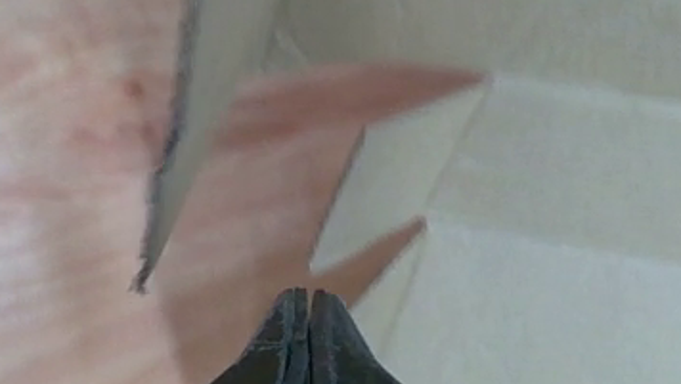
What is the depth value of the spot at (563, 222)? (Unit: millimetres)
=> Roughly 268 mm.
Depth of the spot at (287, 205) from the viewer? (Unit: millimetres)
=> Roughly 244 mm.
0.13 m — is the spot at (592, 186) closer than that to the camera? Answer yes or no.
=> No.
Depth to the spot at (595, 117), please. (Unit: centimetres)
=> Roughly 26 cm.
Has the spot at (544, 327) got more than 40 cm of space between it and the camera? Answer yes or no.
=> No.
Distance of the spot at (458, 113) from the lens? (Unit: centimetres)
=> Roughly 26 cm.
